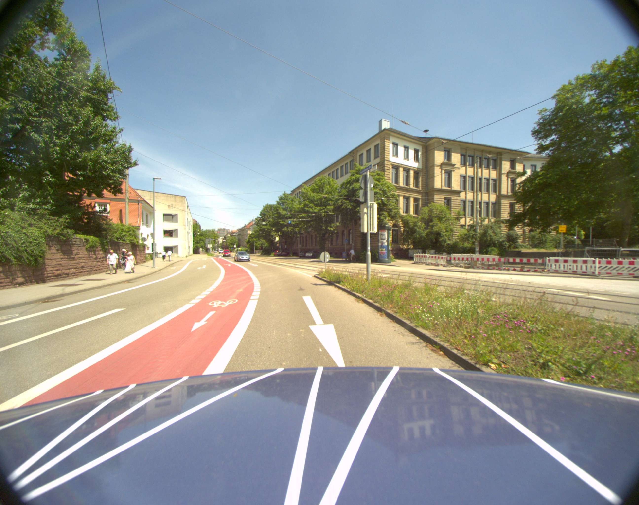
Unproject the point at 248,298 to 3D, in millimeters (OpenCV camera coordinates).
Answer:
(-2635, 1567, 8128)

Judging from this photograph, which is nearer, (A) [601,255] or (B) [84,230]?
(B) [84,230]

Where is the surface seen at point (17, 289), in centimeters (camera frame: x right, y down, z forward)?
(-1311, 148, 970)

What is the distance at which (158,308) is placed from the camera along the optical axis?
7004 mm

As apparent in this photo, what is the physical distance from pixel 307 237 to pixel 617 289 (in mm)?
54430

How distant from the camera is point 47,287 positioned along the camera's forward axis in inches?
412

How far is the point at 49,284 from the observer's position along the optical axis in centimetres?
1123

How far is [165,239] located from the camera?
1897 inches

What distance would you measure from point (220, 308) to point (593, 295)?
13.0 metres

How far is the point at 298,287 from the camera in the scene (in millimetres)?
10257

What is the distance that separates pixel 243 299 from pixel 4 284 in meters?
10.4

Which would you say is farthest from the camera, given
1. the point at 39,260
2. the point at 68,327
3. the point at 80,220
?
the point at 80,220

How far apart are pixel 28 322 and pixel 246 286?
6.34m

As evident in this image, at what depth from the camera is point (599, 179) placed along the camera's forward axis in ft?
73.1

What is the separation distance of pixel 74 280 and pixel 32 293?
4549 millimetres

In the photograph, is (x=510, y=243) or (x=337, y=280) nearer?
(x=337, y=280)

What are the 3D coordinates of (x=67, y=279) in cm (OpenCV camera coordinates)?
(-1403, 132, 1242)

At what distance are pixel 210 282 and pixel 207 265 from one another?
15.5 meters

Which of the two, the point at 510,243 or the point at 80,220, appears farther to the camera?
the point at 510,243

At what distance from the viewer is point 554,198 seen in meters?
23.4

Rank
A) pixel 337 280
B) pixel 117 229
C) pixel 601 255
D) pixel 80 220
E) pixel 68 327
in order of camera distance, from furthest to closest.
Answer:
pixel 601 255 → pixel 117 229 → pixel 80 220 → pixel 337 280 → pixel 68 327

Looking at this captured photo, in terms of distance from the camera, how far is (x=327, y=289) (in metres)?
9.56

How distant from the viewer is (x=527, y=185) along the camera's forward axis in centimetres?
2404
